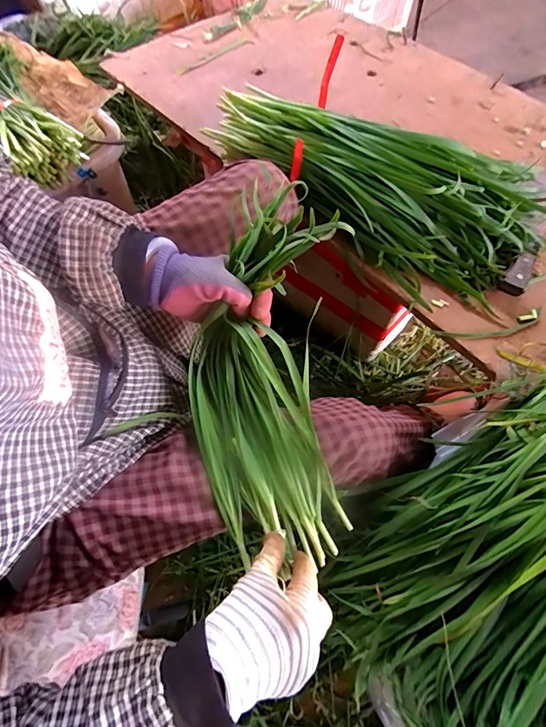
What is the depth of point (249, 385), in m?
0.342
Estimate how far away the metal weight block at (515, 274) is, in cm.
44.5
